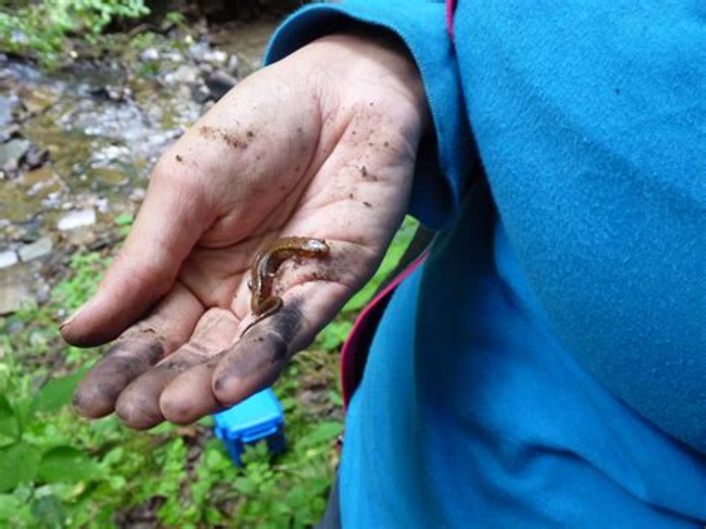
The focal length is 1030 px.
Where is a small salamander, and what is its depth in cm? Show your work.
Location: (271, 267)
Edge pixels: (242, 334), (304, 237)
Apparent size = sqrt((304 - 242)^2 + (334 - 237)^2) = 115 px
Real size: about 4.2 cm
Distance = focal length * real size / apparent size = 1030 * 4.2 / 115 = 37.6 cm
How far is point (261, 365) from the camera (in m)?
0.322
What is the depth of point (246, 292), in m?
0.380
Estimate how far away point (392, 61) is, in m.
0.396
